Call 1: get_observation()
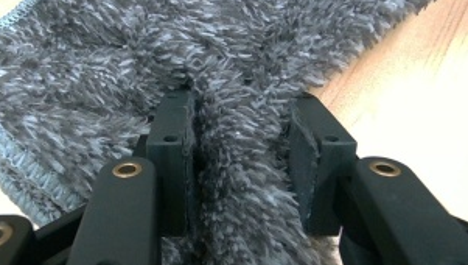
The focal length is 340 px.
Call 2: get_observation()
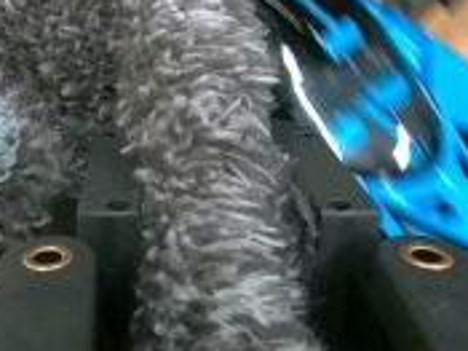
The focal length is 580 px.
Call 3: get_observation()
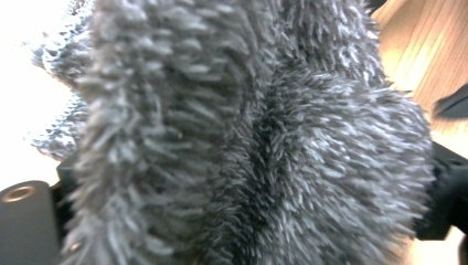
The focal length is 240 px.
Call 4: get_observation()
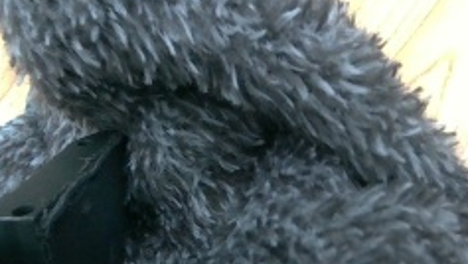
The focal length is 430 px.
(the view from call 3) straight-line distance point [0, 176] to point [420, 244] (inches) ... 7
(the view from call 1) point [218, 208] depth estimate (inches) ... 4
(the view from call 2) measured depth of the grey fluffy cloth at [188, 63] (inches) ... 3
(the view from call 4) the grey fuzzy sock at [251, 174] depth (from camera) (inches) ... 4
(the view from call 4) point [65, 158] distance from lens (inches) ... 3
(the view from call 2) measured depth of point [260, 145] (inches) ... 3
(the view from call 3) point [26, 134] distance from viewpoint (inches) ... 4
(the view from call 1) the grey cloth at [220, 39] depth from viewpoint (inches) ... 4
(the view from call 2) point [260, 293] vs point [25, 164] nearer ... point [260, 293]
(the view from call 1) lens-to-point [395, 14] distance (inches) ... 4
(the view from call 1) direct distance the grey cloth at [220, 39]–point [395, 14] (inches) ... 2
